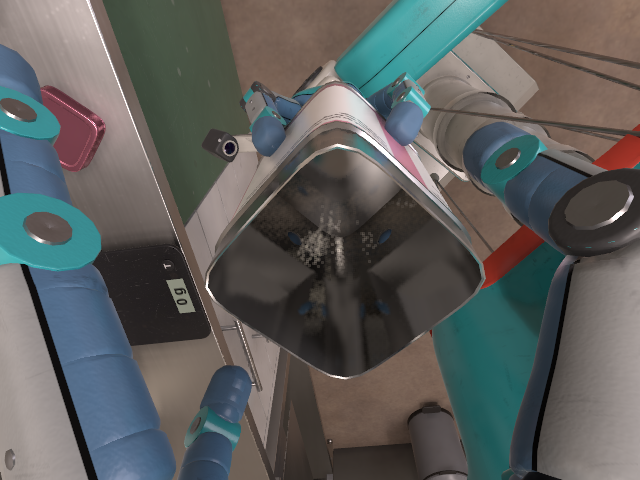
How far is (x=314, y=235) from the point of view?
229 mm

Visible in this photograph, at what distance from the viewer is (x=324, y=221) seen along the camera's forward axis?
0.240m

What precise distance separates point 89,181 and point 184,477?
1.571 feet

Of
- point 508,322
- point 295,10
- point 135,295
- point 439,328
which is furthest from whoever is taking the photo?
point 295,10

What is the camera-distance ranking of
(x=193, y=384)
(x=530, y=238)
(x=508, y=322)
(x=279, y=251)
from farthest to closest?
1. (x=193, y=384)
2. (x=530, y=238)
3. (x=508, y=322)
4. (x=279, y=251)

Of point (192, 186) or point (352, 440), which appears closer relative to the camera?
point (192, 186)

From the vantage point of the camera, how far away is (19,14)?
402 millimetres

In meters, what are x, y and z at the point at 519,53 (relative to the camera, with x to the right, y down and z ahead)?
(0.632, -0.591, 1.227)

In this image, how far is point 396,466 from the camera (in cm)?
212.2

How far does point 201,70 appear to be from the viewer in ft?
2.702

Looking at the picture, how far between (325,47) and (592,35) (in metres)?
0.827

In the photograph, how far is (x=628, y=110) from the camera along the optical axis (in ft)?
4.286

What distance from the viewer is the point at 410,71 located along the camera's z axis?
327 millimetres

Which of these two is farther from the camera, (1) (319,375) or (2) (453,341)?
(1) (319,375)

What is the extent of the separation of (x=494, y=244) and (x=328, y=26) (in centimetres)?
103.1

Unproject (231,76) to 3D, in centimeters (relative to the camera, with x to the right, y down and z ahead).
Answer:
(-24.2, -44.6, 105.7)

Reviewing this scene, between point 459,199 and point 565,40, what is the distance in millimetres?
588

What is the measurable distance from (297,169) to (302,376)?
5.543 feet

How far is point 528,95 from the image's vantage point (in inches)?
46.78

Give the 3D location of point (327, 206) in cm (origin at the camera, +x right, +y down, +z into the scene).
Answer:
(0.5, -2.0, 23.5)

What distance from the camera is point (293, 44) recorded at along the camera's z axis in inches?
48.25

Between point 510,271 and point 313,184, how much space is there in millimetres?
266

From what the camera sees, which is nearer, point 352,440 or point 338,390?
point 338,390
